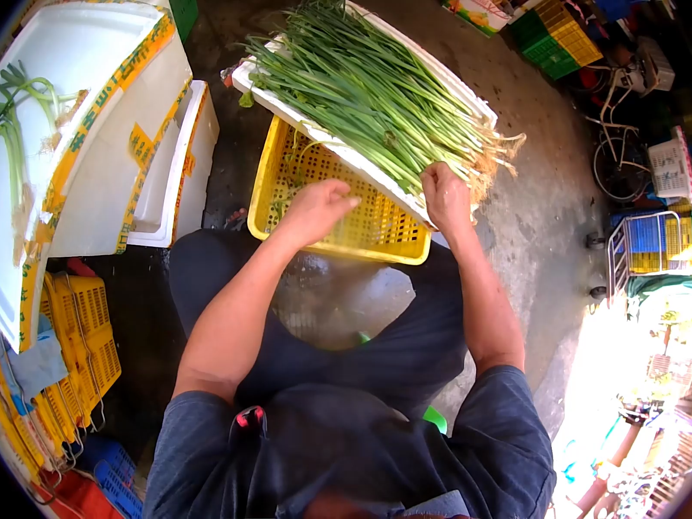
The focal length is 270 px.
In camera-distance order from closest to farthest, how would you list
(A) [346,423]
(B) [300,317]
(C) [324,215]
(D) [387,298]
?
1. (A) [346,423]
2. (C) [324,215]
3. (B) [300,317]
4. (D) [387,298]

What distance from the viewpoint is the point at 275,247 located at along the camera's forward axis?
0.339 meters

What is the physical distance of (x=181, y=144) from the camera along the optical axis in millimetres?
506

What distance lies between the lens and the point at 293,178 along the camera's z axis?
2.869 feet

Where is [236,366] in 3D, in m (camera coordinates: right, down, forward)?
(-0.147, 0.144, 0.314)

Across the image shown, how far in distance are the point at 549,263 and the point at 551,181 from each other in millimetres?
558

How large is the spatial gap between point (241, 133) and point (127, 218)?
0.547 metres

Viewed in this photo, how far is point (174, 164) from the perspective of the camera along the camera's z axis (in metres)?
0.501

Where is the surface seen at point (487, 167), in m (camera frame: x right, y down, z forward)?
(0.348, -0.223, 0.557)

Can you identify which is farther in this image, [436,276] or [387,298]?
[387,298]

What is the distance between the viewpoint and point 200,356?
28.4 centimetres

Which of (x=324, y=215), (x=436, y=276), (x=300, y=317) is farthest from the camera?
(x=300, y=317)

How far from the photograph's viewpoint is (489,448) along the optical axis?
184 millimetres

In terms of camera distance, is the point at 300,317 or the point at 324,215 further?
the point at 300,317

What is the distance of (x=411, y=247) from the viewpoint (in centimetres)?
66.2

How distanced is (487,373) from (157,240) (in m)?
0.704

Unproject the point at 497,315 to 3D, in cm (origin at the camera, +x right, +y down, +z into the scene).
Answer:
(24.2, 9.2, 36.8)

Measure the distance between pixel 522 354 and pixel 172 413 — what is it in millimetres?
501

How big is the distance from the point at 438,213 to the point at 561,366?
2070mm

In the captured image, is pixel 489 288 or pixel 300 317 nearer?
pixel 489 288

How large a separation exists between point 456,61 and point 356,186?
1.021m

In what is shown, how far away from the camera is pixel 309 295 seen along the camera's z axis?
913mm

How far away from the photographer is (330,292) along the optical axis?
92.8 cm
